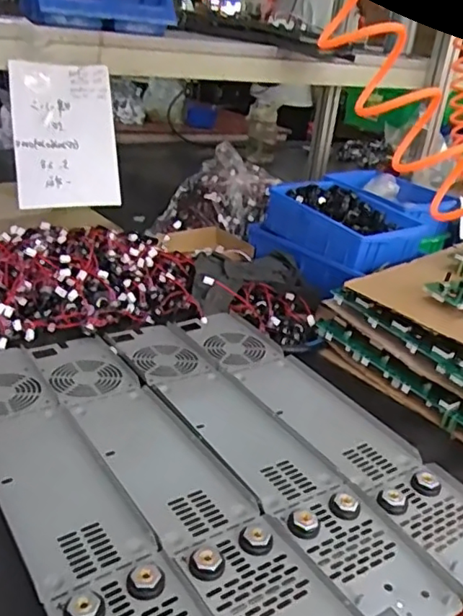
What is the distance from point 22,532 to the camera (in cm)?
49.8

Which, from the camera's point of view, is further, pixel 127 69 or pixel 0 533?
pixel 127 69

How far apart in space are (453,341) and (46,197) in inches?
23.42

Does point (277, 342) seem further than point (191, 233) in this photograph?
No

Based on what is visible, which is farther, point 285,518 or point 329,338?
point 329,338

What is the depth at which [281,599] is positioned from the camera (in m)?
0.457

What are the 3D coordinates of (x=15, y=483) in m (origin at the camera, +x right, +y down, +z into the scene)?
(-0.207, 0.169, 0.551)

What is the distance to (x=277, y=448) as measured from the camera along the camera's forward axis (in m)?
0.625

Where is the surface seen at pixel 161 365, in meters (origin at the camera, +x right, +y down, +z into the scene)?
(-0.093, 0.077, 0.769)

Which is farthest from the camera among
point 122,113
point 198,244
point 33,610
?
point 122,113

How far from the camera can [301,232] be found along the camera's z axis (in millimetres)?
1013

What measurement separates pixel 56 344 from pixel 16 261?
0.453ft

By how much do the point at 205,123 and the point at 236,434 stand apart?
1787 millimetres

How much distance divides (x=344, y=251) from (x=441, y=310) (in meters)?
0.217

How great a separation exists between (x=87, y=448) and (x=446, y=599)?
36.8 cm

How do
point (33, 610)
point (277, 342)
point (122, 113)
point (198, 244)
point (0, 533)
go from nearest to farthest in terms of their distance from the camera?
point (33, 610)
point (0, 533)
point (277, 342)
point (198, 244)
point (122, 113)

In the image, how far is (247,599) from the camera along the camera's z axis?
0.453m

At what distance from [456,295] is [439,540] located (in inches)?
14.01

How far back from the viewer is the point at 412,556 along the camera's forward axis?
513 millimetres

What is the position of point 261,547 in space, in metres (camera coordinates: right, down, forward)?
(0.026, 0.209, 0.497)

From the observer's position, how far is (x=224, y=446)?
62.5cm

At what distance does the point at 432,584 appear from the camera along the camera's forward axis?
489mm

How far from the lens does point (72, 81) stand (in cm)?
88.1
